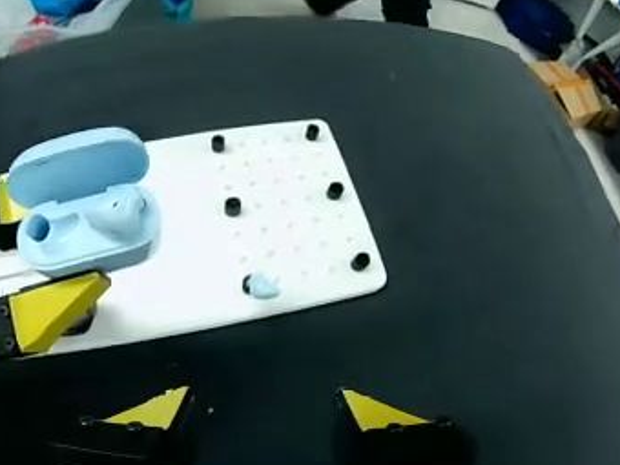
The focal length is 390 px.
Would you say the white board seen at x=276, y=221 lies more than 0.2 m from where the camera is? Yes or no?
Yes.

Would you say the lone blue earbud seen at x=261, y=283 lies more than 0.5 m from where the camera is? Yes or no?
No.

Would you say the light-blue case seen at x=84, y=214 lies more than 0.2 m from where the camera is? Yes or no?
No.

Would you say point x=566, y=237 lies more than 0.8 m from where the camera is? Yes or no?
No.

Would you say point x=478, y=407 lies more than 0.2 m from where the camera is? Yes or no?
Yes.

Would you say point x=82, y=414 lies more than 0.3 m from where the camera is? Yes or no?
No.

